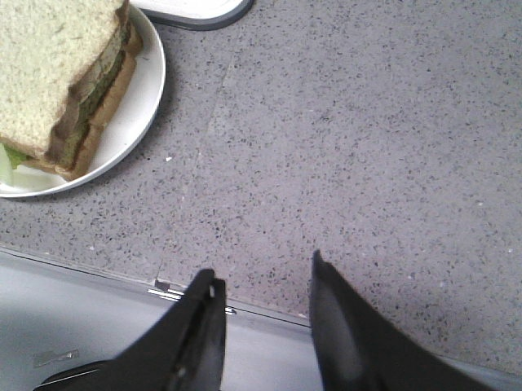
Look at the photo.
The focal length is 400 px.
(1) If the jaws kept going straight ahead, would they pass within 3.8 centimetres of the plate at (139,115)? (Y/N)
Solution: N
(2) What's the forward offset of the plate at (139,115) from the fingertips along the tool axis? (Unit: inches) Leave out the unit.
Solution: 7.6
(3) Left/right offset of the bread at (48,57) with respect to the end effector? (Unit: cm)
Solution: left: 14.7
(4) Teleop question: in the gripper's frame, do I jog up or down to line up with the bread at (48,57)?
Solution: up
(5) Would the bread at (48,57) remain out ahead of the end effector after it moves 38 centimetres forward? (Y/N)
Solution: N
